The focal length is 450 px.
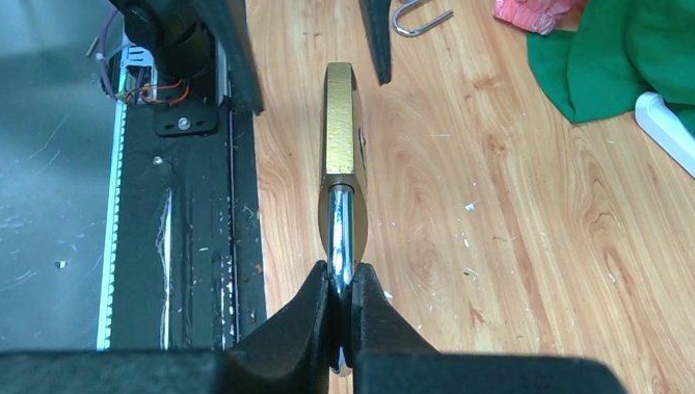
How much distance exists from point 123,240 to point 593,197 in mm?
504

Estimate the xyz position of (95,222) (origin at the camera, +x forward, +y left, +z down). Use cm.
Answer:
(47.6, 26.4, 2.8)

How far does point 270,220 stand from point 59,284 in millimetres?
215

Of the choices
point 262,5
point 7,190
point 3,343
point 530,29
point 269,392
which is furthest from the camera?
point 262,5

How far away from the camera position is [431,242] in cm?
46.2

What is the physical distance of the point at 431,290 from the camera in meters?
0.44

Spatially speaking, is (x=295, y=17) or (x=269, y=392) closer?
(x=269, y=392)

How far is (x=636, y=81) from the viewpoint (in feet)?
1.68

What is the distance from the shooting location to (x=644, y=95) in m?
0.51

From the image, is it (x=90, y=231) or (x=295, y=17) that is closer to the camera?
(x=90, y=231)

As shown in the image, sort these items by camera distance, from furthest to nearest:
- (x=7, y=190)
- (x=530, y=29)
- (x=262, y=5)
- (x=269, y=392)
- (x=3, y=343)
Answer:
(x=262, y=5), (x=530, y=29), (x=7, y=190), (x=3, y=343), (x=269, y=392)

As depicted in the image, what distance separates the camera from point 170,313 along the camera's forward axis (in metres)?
0.43

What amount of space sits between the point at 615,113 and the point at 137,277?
0.56 m

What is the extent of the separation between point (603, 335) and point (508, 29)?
0.39 meters

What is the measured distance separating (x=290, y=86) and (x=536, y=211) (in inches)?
12.57

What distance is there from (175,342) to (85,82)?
1.116ft

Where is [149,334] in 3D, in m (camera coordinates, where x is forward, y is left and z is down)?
(0.426, 0.188, 0.131)

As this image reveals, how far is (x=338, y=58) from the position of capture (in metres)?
0.56

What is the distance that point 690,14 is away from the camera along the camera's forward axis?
429mm

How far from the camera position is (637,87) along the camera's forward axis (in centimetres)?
51.3

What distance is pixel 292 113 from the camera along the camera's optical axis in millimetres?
532

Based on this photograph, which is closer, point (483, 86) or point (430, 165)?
point (430, 165)

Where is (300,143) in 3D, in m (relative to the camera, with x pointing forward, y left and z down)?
(0.515, 0.053, -0.060)
